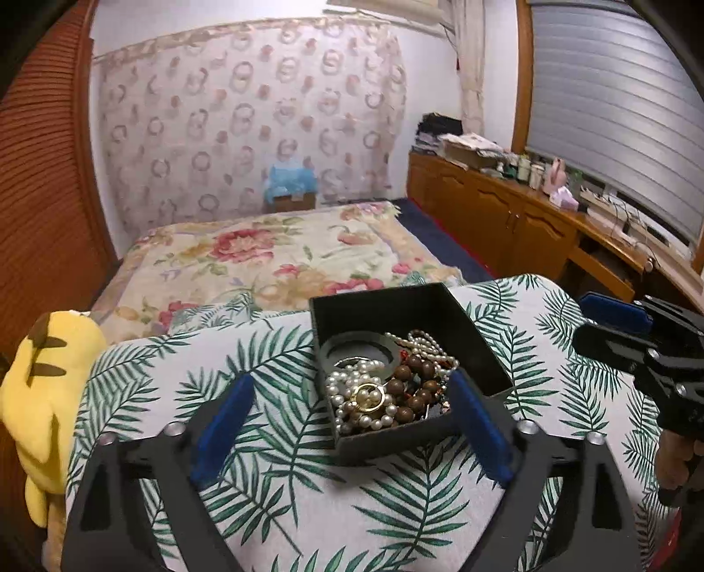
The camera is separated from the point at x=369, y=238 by 109.4 cm.
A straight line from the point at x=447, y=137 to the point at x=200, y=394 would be 193.6 cm long.
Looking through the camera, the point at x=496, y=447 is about 6.3 cm away.
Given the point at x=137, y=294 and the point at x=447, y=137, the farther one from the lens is the point at x=447, y=137.
